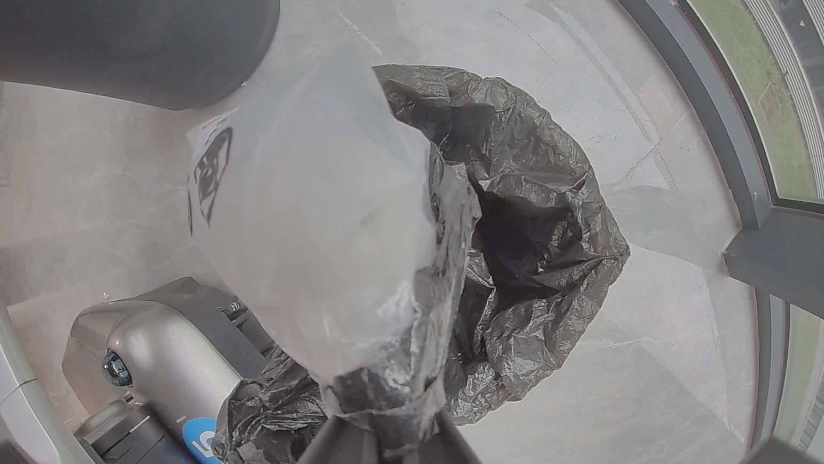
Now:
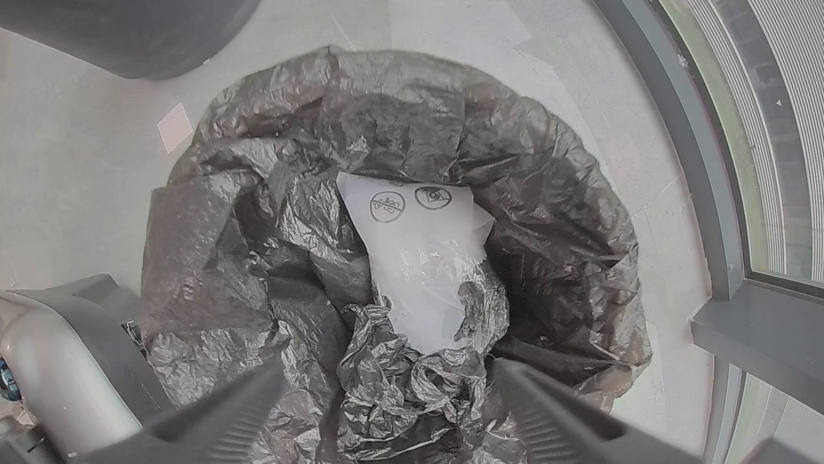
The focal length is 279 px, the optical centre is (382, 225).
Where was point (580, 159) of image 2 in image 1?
[533, 111]
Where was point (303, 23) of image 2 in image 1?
[320, 35]
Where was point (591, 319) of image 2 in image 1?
[580, 234]
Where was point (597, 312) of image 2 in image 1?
[583, 227]
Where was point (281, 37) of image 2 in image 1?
[304, 51]
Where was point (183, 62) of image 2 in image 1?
[224, 88]
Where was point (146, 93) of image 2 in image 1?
[195, 119]
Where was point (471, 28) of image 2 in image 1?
[467, 10]
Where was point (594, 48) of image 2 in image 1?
[585, 4]
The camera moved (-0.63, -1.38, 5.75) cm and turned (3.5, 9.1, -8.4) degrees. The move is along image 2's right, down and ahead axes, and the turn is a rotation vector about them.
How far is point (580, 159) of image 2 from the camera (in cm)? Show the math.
Match in image 1: (533, 111)
Lens distortion: too large to triangulate
Depth ~ 8.7 cm
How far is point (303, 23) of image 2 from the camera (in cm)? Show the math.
Match in image 1: (320, 35)
Lens distortion: too large to triangulate
Depth ~ 31.1 cm
